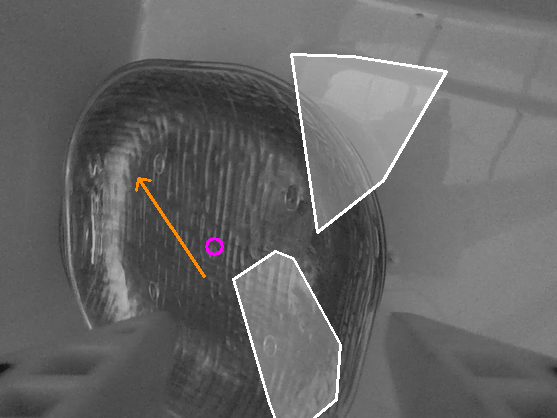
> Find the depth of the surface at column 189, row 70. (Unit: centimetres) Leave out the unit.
12.0
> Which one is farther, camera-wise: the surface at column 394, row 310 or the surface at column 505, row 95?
surface at column 394, row 310
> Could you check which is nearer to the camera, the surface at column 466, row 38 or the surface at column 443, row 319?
surface at column 466, row 38
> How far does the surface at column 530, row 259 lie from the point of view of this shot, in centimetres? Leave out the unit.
13.3
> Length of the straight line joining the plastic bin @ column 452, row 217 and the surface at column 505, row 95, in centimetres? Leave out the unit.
4.9
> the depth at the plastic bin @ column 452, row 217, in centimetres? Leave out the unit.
13.9
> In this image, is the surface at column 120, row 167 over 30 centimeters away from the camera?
no
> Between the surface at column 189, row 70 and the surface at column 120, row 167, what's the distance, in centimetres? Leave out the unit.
5.2
